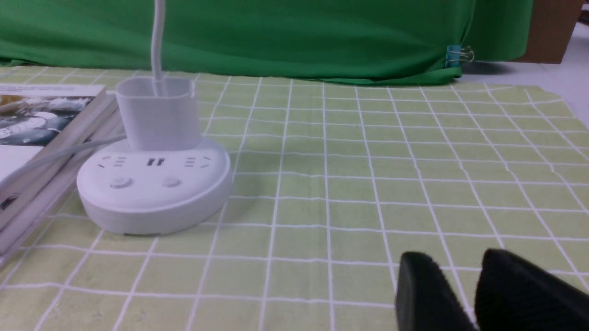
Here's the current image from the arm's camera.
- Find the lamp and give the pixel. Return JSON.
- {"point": [154, 184]}
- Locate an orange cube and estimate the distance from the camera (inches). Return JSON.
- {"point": null, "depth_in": null}
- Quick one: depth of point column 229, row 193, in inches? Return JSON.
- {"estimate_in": 15.5}
